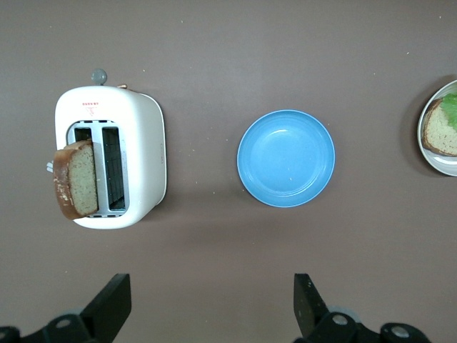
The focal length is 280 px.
- distance, fingertips to the slice at (x=75, y=186): 291 millimeters
- closest to fingertips between the blue plate at (x=286, y=150) and the toaster at (x=121, y=119): the toaster
